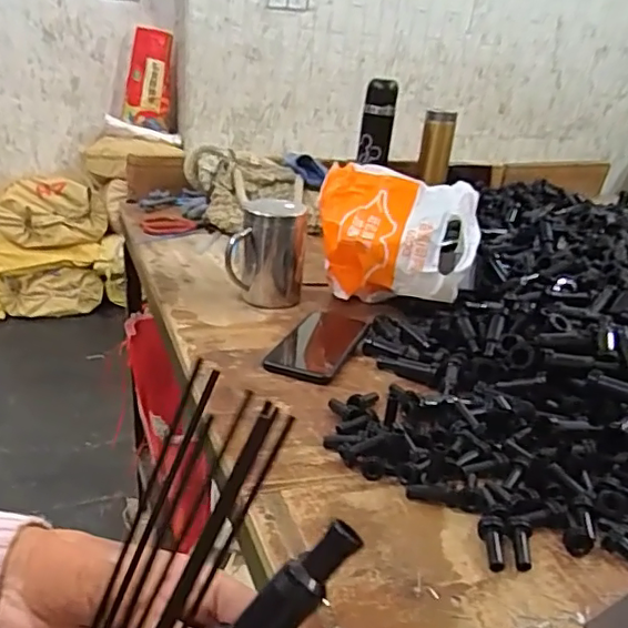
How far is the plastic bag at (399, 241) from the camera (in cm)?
77.9
